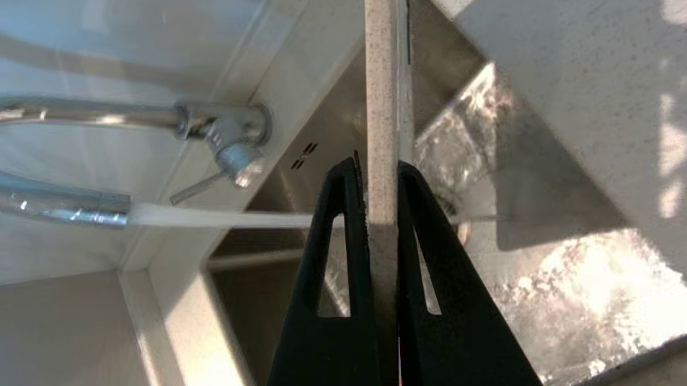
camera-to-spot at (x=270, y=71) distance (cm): 56.4
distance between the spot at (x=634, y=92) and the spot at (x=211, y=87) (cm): 43.8
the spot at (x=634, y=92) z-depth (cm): 29.6
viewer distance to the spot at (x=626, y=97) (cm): 29.9
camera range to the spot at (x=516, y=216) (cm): 57.2
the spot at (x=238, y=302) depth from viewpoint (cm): 75.9
